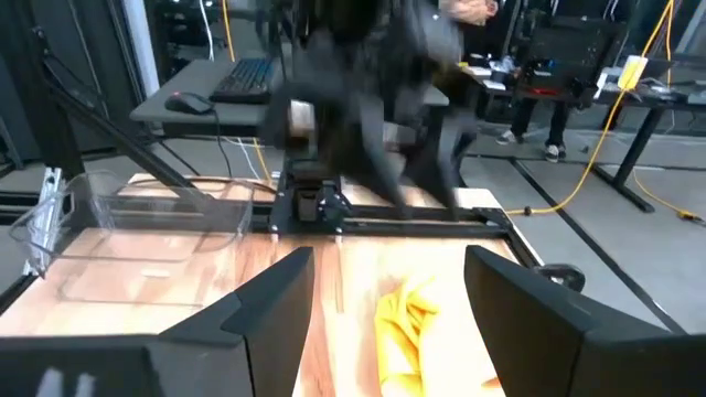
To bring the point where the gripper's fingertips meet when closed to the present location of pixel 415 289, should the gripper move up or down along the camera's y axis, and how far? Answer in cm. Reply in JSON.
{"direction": "down", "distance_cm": 10.7}

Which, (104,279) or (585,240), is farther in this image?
(585,240)

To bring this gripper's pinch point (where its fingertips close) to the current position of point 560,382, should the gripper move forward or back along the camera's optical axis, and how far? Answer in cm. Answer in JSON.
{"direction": "back", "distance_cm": 4.5}

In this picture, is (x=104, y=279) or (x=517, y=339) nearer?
(x=517, y=339)

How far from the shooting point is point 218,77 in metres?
1.071

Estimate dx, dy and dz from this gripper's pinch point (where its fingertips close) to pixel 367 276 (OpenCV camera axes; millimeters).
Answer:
(4, 96, 428)

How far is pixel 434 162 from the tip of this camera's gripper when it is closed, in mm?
151

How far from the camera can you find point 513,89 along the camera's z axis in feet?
7.002

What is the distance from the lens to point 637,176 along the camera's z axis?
3.085 m

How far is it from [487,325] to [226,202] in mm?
549

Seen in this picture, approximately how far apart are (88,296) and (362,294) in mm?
356

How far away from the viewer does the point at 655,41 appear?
2536mm

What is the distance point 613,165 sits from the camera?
3170mm

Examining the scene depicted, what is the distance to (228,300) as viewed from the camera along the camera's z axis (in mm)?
70

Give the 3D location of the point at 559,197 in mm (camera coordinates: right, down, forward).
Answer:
(1505, -13, 2653)

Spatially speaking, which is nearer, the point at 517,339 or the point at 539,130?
the point at 517,339

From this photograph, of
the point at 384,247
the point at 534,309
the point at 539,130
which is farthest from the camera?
the point at 539,130

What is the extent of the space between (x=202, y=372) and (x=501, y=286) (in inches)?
2.59

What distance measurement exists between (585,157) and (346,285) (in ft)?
11.663

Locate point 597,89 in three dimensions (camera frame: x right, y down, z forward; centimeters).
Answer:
(138.8, -63.8, 205.6)

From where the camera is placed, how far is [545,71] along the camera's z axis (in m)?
2.019

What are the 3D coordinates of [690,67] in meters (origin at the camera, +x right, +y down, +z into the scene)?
(2.458, -0.978, 2.628)

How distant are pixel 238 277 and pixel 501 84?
2.226m

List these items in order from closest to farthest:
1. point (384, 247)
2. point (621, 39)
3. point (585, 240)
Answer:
point (384, 247)
point (621, 39)
point (585, 240)

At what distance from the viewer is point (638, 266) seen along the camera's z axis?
6.715ft

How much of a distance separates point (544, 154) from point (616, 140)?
1.013 metres

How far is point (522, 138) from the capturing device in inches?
130.43
